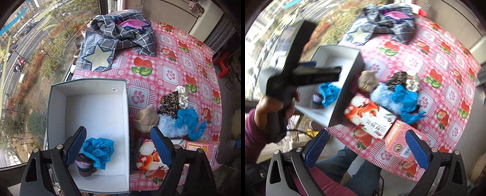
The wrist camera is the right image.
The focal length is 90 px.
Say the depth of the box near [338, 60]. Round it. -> about 39 cm
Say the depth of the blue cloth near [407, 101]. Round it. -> about 25 cm
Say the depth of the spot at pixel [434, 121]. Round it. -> about 30 cm
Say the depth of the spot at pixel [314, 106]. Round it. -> about 34 cm
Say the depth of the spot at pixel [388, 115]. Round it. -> about 28 cm
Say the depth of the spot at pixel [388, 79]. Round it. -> about 35 cm
